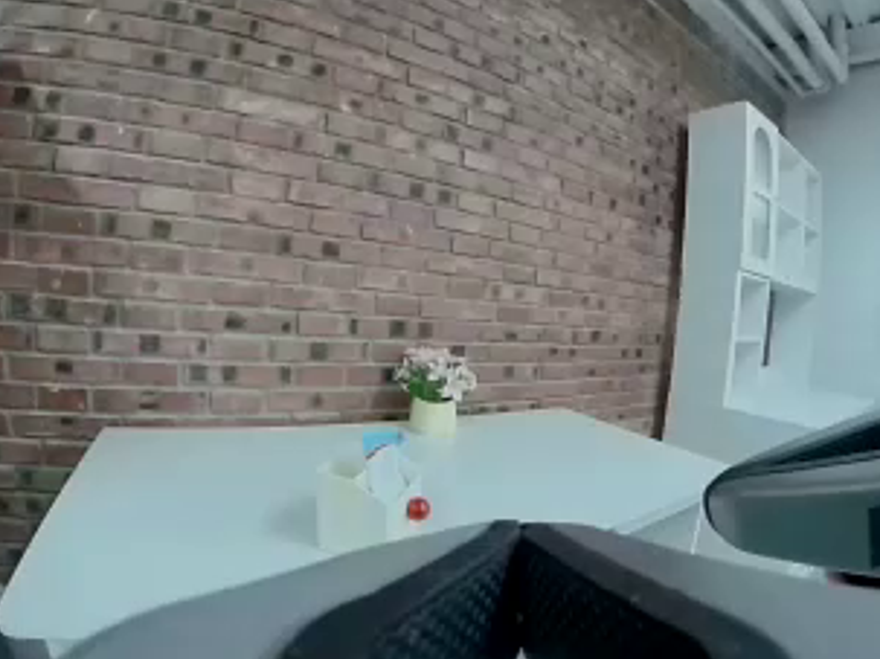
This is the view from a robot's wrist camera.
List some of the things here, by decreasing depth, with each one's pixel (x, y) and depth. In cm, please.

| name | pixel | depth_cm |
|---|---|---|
| white shelf cabinet | [744, 344] | 152.7 |
| potted flower plant | [434, 381] | 95.4 |
| white tissue box | [349, 518] | 46.7 |

